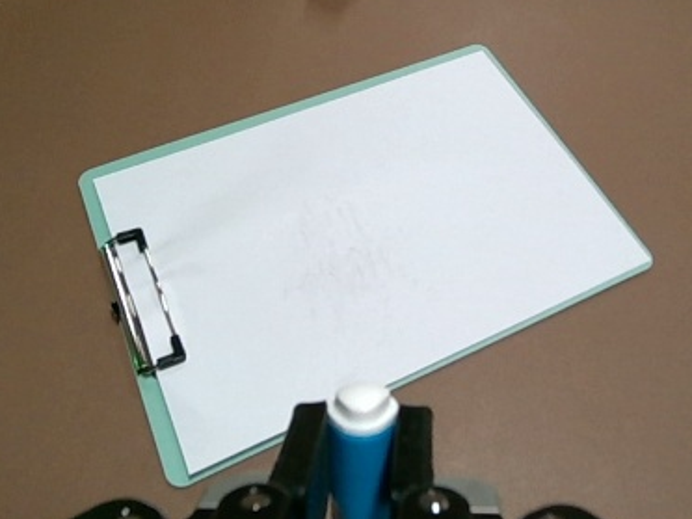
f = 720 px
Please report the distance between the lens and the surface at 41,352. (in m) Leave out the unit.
0.424

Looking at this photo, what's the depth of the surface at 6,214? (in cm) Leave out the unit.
47.3

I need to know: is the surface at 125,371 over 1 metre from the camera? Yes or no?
No

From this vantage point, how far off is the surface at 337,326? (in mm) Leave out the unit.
423

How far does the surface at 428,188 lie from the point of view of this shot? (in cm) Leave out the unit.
47.3

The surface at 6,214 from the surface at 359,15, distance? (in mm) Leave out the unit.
295

